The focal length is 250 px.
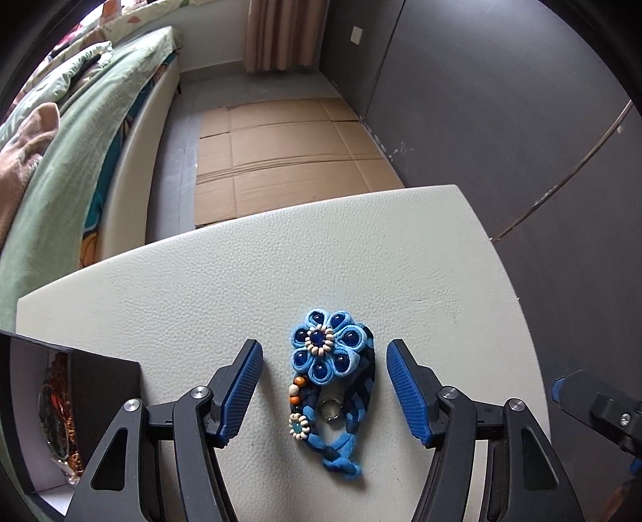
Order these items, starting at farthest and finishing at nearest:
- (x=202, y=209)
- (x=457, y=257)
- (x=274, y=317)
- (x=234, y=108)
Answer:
(x=234, y=108)
(x=202, y=209)
(x=457, y=257)
(x=274, y=317)

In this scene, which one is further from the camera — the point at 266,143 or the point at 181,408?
the point at 266,143

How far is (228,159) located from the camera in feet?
2.439

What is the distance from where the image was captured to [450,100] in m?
0.468

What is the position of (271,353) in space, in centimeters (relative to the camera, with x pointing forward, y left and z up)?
(12.5, 2.7, -3.9)

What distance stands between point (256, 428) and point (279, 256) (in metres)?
0.098

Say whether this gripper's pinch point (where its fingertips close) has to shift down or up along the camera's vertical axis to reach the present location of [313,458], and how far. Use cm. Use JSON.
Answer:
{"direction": "down", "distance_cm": 6.0}

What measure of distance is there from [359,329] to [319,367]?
1.05 inches

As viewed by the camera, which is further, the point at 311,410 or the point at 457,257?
the point at 457,257

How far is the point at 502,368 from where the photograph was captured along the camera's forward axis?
134 mm

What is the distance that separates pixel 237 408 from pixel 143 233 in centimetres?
58.9

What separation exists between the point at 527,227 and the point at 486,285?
0.414 meters

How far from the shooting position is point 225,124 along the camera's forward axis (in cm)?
82.1

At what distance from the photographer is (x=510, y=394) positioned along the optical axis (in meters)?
0.127

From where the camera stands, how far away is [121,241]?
1.189 feet

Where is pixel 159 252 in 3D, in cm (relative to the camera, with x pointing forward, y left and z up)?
(13.5, 10.6, 1.7)

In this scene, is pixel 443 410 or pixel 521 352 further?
pixel 521 352

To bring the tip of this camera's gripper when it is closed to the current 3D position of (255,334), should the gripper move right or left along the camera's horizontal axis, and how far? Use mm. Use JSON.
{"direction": "left", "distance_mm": 36}

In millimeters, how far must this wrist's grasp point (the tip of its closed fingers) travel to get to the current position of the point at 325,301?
24

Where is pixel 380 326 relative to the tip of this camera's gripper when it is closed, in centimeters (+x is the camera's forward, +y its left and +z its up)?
(0.7, -3.3, 0.8)

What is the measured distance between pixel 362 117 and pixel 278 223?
40.26 inches

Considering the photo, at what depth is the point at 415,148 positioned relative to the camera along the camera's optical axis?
0.677 metres

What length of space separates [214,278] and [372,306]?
0.094 meters

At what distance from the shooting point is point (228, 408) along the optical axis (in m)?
0.071

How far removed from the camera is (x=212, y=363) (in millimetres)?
118

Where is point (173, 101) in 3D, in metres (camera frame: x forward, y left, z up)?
(0.871, 0.785, 0.936)

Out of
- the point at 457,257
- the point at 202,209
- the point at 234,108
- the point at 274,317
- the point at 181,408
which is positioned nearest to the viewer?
the point at 181,408
